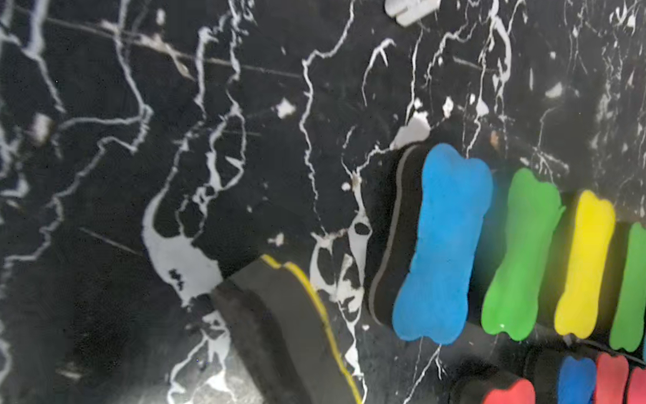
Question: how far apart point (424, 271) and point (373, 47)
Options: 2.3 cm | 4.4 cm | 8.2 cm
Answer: 8.2 cm

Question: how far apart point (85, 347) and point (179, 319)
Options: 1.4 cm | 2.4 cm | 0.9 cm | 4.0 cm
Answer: 2.4 cm

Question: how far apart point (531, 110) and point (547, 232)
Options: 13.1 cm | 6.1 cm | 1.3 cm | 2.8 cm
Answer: 6.1 cm

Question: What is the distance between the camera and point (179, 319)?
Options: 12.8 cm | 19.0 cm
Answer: 12.8 cm

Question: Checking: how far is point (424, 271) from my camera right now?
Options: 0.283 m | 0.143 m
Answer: 0.143 m

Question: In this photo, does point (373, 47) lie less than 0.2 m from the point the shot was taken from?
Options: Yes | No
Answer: Yes

